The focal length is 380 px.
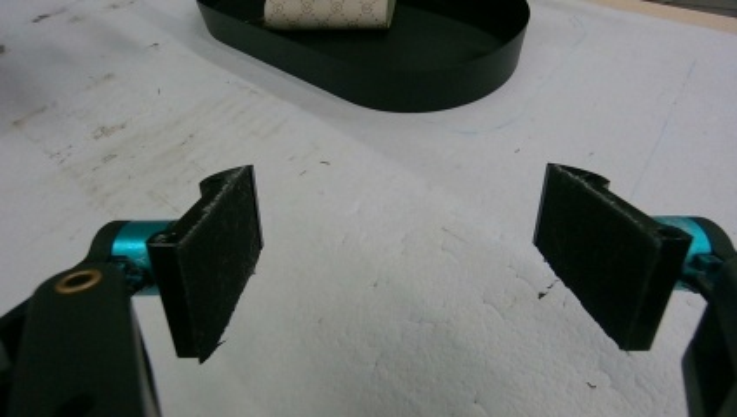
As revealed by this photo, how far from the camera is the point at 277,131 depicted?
235 millimetres

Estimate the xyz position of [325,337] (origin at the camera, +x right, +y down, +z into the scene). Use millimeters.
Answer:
(-17, 51, 149)

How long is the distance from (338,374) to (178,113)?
20.8 centimetres

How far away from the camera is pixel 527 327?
14.5cm

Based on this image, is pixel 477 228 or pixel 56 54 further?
pixel 56 54

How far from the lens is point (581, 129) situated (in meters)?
0.21

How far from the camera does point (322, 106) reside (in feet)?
0.81

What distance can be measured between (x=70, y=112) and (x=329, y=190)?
21.4cm

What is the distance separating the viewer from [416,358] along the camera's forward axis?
0.463 ft

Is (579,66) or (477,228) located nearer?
(477,228)

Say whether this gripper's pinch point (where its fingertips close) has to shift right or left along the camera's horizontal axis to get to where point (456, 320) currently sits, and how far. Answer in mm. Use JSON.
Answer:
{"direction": "right", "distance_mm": 26}

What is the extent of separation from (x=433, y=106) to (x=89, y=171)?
0.21 metres

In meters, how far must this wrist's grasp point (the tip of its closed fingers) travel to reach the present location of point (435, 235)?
0.07

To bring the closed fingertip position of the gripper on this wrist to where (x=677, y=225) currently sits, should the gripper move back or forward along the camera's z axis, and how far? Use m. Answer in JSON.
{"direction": "back", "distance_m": 0.033}

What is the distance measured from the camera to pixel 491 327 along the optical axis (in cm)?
14.6

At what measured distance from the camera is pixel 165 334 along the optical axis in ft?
0.51

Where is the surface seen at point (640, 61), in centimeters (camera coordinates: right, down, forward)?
(18.4, -9.9, 25.2)

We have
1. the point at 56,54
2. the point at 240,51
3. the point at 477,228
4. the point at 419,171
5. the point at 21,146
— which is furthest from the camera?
the point at 56,54

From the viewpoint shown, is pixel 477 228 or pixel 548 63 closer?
pixel 477 228

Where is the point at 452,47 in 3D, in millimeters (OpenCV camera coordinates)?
(63, -118, 278)

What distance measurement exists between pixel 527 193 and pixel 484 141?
0.141 feet

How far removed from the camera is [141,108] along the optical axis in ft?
0.86

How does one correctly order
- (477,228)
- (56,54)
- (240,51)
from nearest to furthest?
(477,228) → (240,51) → (56,54)

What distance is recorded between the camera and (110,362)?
1.93 inches

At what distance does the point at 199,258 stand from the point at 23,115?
30.1 centimetres

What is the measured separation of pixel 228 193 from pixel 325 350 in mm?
82

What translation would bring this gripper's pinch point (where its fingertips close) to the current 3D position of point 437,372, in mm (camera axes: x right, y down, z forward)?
(16, 53, 25)
